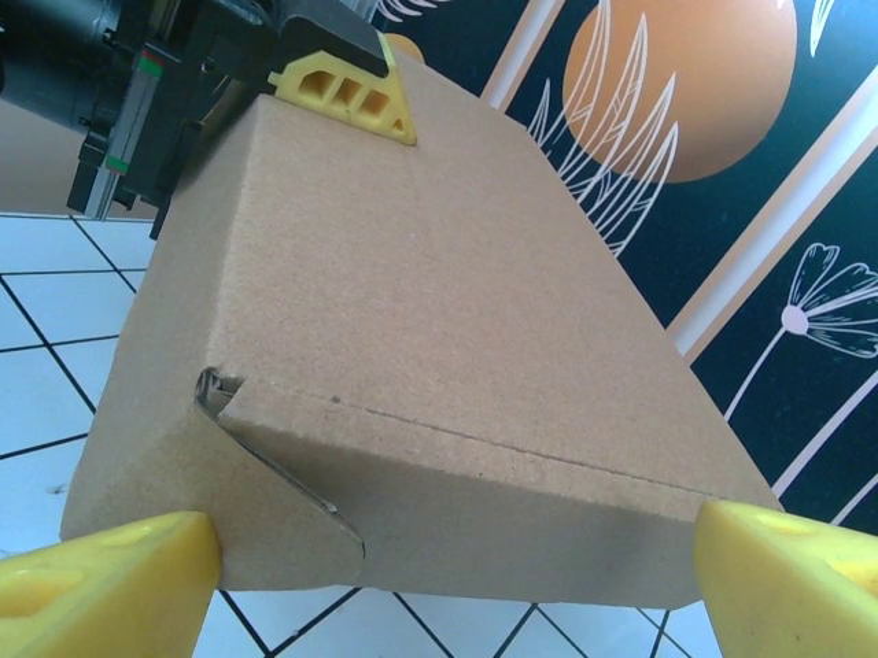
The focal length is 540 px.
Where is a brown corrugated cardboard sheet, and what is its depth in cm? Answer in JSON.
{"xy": [413, 325], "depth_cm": 11.6}
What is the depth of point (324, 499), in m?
0.092
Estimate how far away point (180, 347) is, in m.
0.093
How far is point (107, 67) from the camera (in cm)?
15.2
